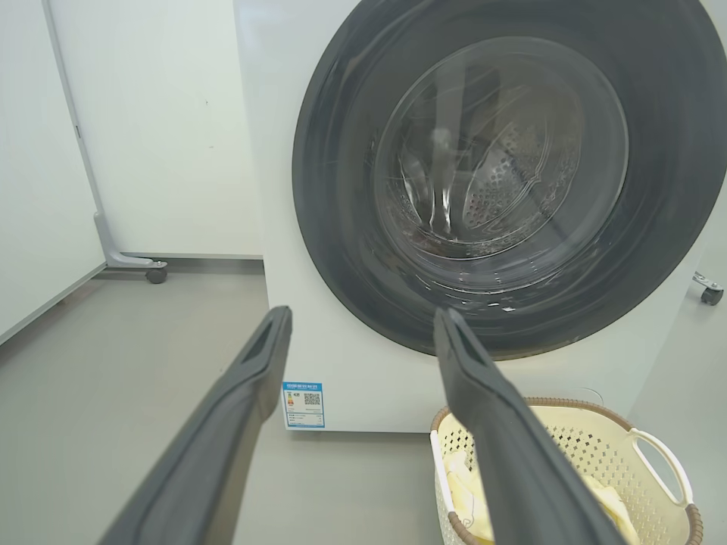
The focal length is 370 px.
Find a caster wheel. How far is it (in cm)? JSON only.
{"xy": [158, 273], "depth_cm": 119.2}
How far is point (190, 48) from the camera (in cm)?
95.8
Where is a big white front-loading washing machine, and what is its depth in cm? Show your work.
Pixel: (491, 135)
Opposite edges: (263, 215), (708, 215)
Size in the image = 708 - 263 = 445 px
Physical size: about 51.9 cm
Depth = focal length * physical size / size in the image = 370 * 51.9 / 445 = 43.2 cm
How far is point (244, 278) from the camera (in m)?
1.20
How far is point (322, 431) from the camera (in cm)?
67.4
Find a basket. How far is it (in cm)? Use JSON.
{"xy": [595, 437], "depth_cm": 54.4}
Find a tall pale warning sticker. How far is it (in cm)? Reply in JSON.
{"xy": [303, 402], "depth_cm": 61.0}
